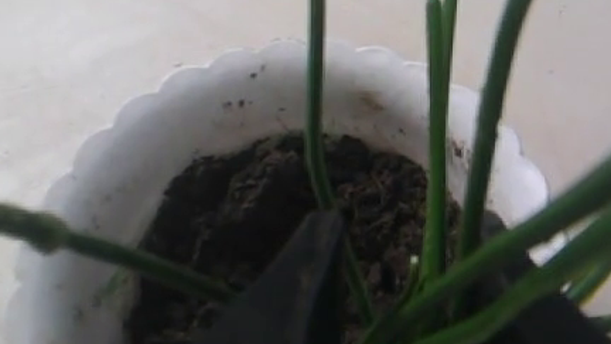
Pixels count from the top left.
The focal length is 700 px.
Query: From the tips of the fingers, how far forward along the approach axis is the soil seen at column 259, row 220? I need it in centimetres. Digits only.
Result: 6.8
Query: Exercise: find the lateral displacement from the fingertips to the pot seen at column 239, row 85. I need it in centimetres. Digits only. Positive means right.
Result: -4.5
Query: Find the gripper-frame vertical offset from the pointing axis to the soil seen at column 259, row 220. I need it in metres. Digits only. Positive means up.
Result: -0.034
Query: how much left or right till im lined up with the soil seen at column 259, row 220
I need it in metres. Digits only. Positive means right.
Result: -0.040
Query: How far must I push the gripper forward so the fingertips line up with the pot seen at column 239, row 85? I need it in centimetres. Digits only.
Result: 8.1
